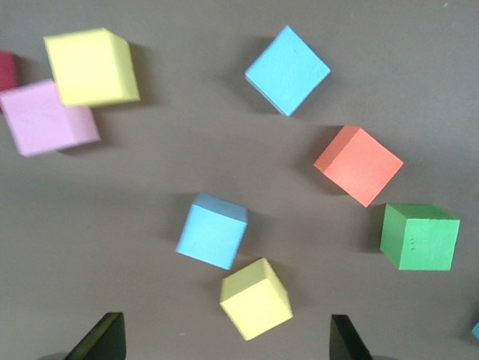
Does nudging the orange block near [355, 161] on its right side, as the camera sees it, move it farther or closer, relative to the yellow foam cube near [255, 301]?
Closer
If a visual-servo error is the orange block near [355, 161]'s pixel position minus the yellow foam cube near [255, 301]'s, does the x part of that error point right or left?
Right
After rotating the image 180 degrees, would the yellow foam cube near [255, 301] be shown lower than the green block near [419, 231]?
No
